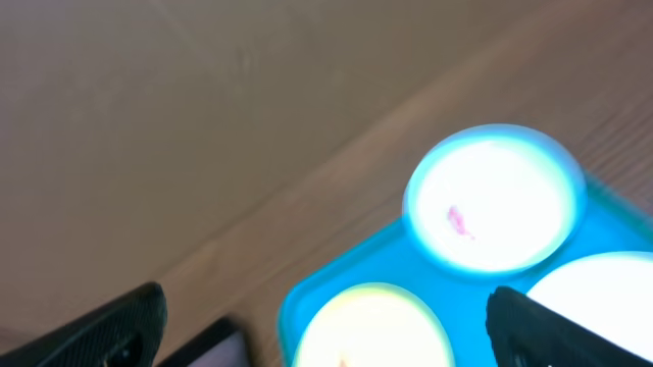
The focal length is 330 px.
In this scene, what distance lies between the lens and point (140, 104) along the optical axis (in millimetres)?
462

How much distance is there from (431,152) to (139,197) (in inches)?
19.00

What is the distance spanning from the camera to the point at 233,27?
0.440m

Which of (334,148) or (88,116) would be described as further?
(334,148)

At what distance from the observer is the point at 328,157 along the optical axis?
62.4cm

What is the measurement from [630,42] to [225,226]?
70.4 cm

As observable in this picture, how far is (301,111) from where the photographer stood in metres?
0.548

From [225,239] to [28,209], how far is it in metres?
0.307

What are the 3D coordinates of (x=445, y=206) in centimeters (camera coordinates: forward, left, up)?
(43.5, -15.4, -2.9)

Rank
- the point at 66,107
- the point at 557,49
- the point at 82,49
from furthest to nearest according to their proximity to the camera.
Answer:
the point at 557,49 > the point at 66,107 > the point at 82,49

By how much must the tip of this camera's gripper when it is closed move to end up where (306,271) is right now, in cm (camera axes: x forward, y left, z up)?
(41.7, 3.2, -10.1)

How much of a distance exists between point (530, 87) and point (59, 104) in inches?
25.96

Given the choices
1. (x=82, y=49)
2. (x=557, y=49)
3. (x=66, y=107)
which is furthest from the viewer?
(x=557, y=49)

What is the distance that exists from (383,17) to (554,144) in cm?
29.7

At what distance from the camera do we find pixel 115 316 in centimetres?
7.3

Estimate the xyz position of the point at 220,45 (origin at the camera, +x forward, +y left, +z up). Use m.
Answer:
(0.448, 0.146, 0.189)

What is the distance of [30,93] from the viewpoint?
1.356ft

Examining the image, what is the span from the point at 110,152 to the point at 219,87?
191mm

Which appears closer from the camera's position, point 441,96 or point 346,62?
point 346,62

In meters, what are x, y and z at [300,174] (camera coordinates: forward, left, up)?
(0.628, 0.052, 0.018)

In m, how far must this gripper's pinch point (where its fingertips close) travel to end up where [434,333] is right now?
0.328

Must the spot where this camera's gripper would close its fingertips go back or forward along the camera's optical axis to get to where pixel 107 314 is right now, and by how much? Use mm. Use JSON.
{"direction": "back", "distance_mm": 24}

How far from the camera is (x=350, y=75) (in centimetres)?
53.7

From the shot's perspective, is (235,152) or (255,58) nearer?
(255,58)

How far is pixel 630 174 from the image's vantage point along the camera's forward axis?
1.194ft

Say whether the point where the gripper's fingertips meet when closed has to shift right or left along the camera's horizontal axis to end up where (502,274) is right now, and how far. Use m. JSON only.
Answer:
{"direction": "right", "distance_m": 0.195}

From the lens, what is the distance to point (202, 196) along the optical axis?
1.938 ft
